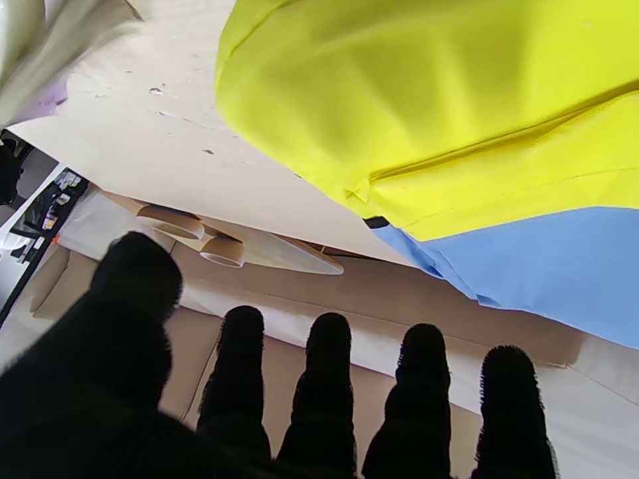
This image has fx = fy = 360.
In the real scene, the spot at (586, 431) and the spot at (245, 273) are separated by 639 mm, point to point.
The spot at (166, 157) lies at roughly 568 mm from the camera.
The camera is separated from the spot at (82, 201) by 1097 mm.
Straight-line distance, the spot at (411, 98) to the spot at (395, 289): 471 mm.
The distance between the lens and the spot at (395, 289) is 612 mm.
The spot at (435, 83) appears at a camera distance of 163 mm.
